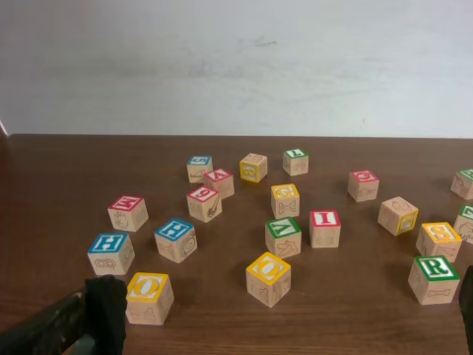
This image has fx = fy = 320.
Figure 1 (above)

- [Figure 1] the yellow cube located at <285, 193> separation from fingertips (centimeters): 30.2
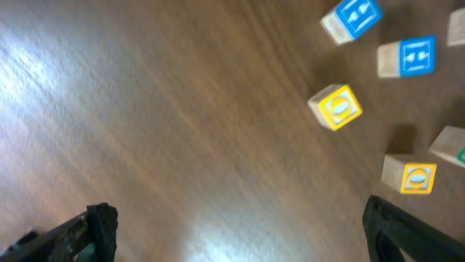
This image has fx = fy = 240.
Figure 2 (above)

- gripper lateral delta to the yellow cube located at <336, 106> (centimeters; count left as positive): -9.2
